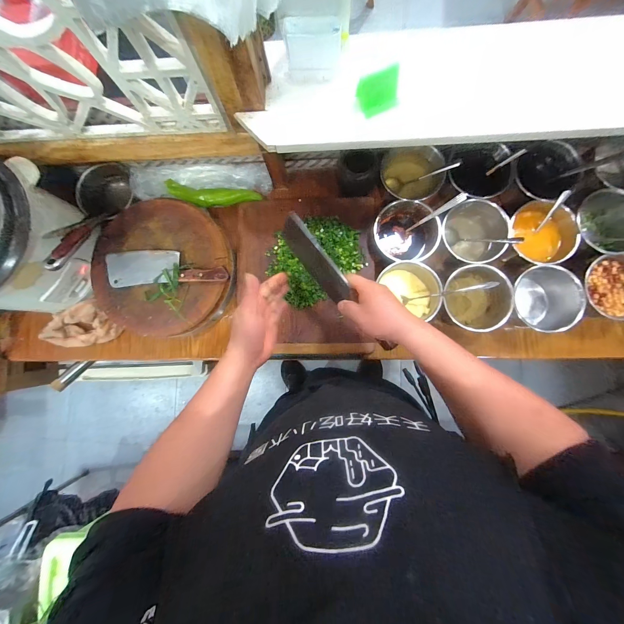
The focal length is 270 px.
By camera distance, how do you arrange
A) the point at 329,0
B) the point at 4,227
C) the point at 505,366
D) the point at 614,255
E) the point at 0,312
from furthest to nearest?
the point at 505,366 > the point at 0,312 > the point at 614,255 > the point at 4,227 > the point at 329,0

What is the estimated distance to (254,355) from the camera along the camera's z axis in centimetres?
42.4

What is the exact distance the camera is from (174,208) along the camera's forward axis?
59.2cm

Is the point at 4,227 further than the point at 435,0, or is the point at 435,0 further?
the point at 435,0

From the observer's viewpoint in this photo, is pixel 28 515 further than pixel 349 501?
Yes

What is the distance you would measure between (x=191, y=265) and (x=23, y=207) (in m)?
0.275

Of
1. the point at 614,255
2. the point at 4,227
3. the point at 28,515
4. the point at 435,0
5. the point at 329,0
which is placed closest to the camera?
the point at 329,0

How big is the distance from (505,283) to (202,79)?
2.092ft

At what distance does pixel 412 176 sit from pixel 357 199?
0.136m

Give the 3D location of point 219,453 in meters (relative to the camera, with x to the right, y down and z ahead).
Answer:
(-0.129, 0.198, 0.381)

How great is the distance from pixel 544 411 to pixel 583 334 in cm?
43.7

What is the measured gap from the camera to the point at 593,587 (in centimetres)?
22.7

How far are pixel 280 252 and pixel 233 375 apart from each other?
31.1cm

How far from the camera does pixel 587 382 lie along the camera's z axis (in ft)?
3.833

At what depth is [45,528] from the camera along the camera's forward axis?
0.946 m

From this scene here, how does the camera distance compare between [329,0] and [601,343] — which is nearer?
[329,0]

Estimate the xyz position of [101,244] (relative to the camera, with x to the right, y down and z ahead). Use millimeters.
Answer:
(-459, -146, 596)

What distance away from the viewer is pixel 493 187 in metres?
0.587

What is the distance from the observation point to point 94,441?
4.936 feet

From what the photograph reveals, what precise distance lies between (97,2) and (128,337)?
57.5 centimetres

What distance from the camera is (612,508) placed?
0.240 m

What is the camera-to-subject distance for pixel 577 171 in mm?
539

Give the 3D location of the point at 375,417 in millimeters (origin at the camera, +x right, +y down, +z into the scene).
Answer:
(69, 113, 295)
